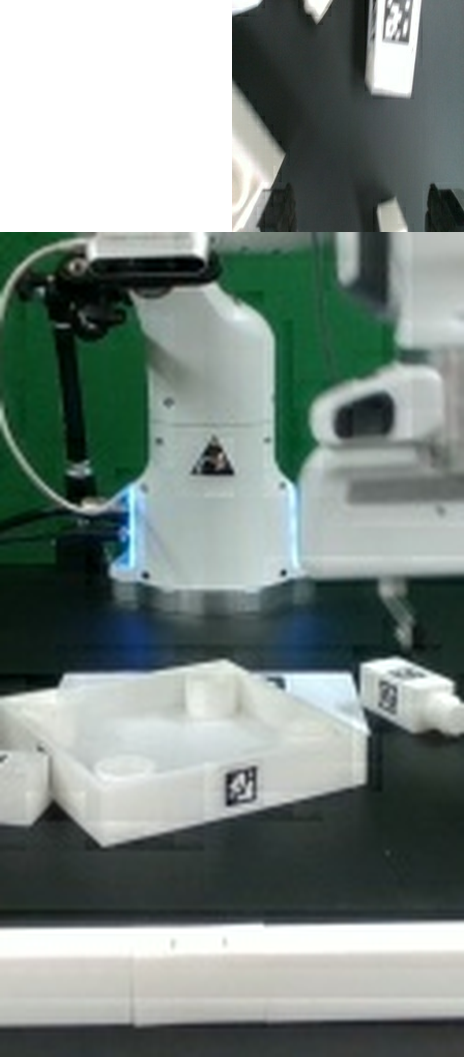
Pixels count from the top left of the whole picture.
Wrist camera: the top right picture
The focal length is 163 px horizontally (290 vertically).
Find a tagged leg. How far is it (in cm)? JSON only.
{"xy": [394, 46], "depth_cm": 11.6}
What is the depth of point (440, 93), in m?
0.15
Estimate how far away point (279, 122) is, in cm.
14.4
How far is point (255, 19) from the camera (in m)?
0.13
